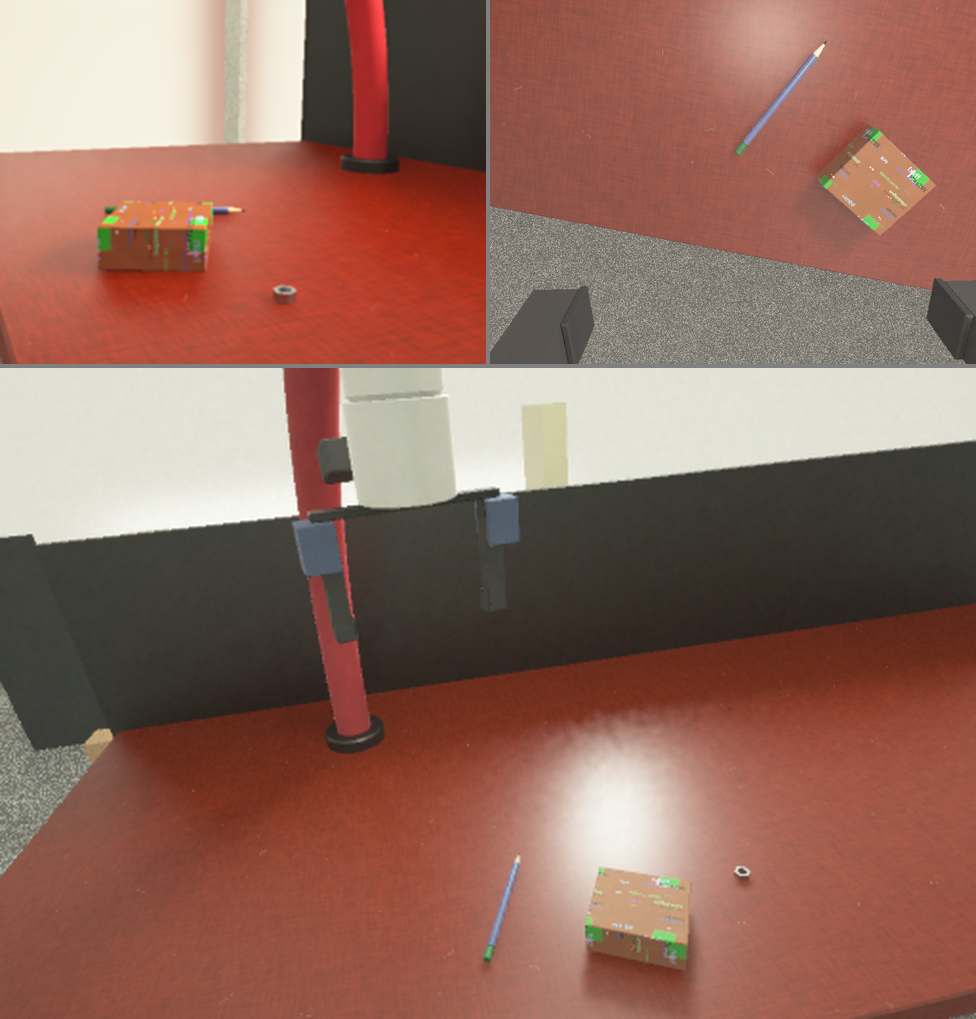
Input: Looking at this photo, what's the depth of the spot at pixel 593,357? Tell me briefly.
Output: 166.8 cm, roughly.
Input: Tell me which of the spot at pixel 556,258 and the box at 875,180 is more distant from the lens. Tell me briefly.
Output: The spot at pixel 556,258, I'd say.
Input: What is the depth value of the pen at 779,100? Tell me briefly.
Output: Close to 39.1 cm.
